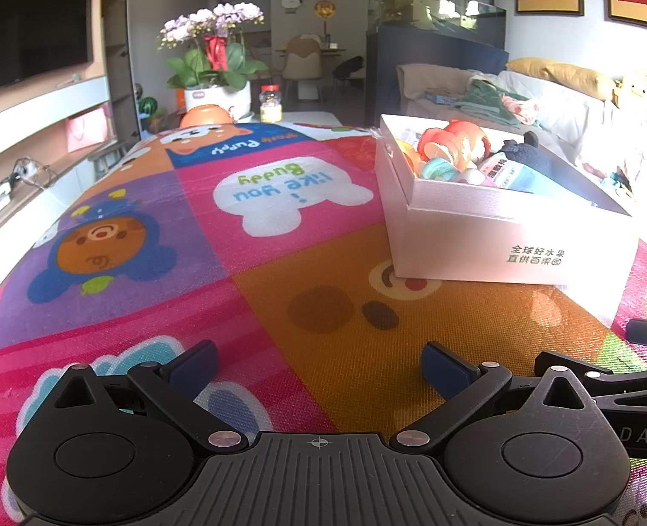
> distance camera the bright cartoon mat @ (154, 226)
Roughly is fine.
About 246 millimetres.
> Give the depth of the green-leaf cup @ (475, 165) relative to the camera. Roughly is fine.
No green-leaf cup in view, so I can't say.
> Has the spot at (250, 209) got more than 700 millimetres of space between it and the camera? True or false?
false
